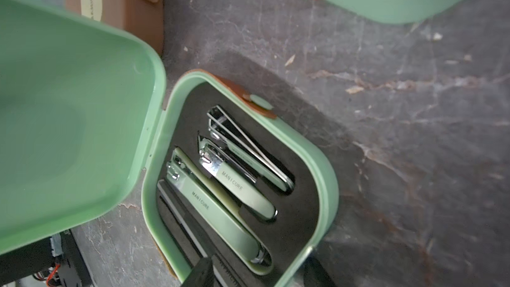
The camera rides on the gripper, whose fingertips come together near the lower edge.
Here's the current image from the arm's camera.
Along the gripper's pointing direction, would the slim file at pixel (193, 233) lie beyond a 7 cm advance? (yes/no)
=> No
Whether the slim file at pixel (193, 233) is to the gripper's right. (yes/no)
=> No
